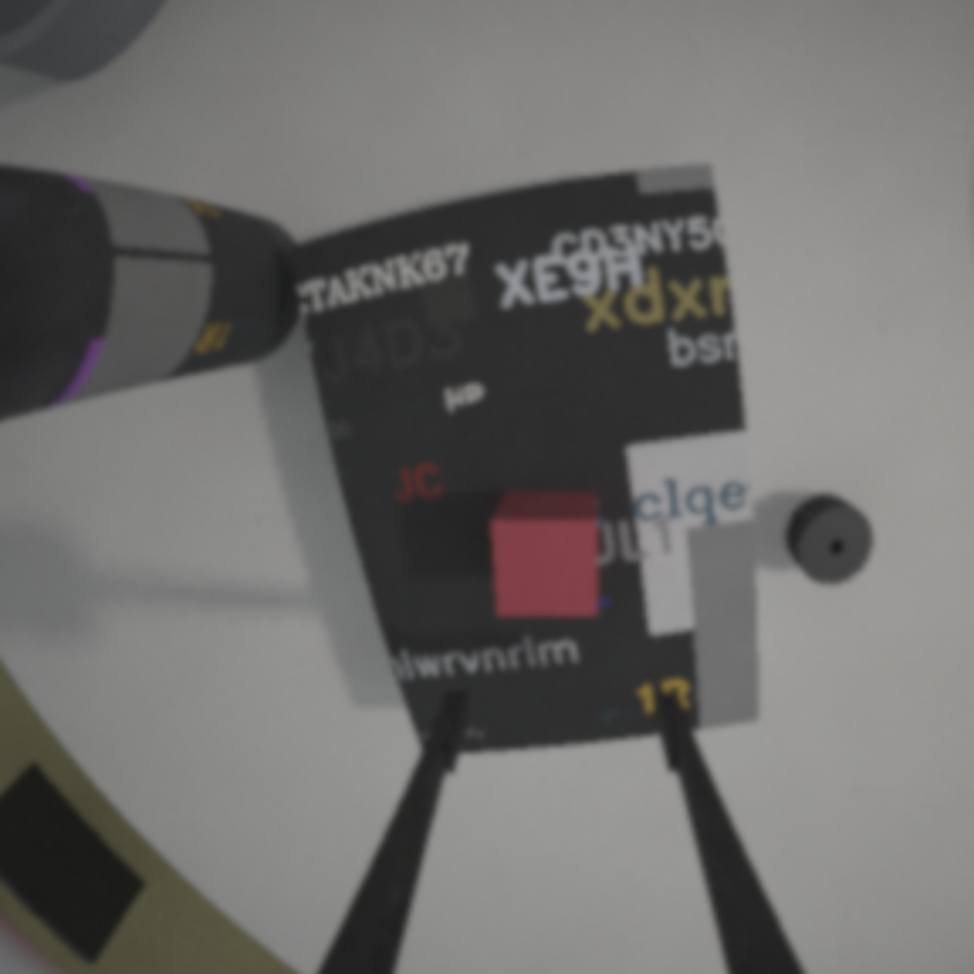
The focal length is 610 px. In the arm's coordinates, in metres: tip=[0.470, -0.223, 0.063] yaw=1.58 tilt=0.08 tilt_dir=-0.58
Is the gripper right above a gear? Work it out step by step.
Gear: pixel (826, 525)
Going straight down, the gripper lands at: (566, 643)
Gap right in the image ≈ 0.089 m
Gap up in the image ≈ 0.036 m
Image right, in the arm's axes = (cos(yaw), sin(yaw)) = (cos(1.58), sin(1.58)) = (-0.009, 1.000)
Image up, in the arm's axes = (-sin(yaw), cos(yaw)) = (-1.000, -0.009)
Move = gap right × image right + gap up × image up = 0.089 × (-0.009, 1.000) + 0.036 × (-1.000, -0.009) = (-0.037, 0.089) m
Goal = tip + move = (0.470, -0.223) + (-0.037, 0.089) = (0.433, -0.134) m
Distance to move = √((-0.037)² + 0.089²) = 0.096 m
Lined up (within 0.02 m)? 0.096 ≥ 0.02, so no
